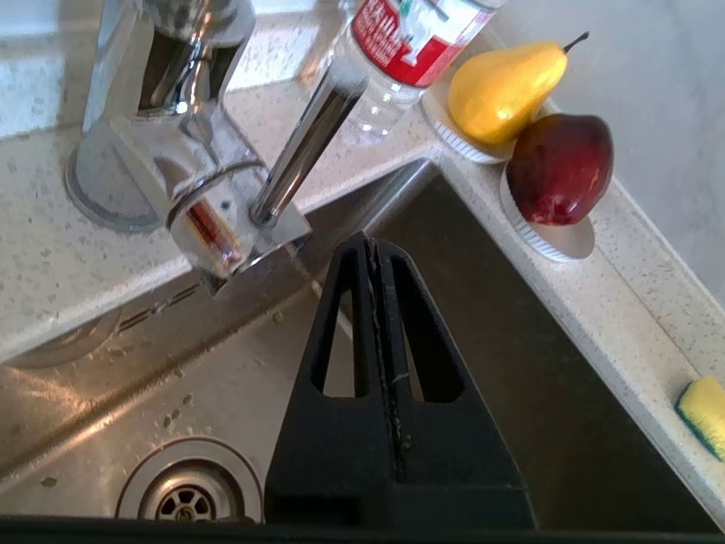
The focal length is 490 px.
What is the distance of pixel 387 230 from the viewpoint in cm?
46.9

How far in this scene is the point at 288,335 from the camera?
0.514 m

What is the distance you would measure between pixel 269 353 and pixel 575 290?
0.291m

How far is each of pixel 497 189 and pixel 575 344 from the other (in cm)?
14.1

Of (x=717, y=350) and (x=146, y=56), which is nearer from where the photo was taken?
(x=146, y=56)

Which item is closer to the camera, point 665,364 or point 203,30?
point 203,30

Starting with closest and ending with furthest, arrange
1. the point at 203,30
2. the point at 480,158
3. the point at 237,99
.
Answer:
the point at 203,30 → the point at 237,99 → the point at 480,158

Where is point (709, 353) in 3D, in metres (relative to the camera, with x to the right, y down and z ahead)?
(0.308, 0.073, 0.454)

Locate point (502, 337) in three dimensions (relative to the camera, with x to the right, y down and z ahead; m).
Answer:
(0.124, 0.058, 0.445)

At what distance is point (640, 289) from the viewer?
460mm

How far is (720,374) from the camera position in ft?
1.485

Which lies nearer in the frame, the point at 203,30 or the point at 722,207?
the point at 203,30

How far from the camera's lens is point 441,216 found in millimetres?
429

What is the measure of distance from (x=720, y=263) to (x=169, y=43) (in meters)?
0.473

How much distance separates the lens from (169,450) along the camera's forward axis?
0.411 metres

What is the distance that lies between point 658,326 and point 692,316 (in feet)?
0.102

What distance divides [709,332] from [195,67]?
1.587 ft

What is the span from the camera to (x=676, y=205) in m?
0.442

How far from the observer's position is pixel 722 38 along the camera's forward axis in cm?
37.5

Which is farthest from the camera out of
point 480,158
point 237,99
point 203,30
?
point 480,158

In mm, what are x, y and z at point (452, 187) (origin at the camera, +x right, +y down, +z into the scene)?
(74, -70, 412)

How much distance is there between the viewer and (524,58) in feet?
1.267

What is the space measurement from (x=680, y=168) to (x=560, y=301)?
157 mm
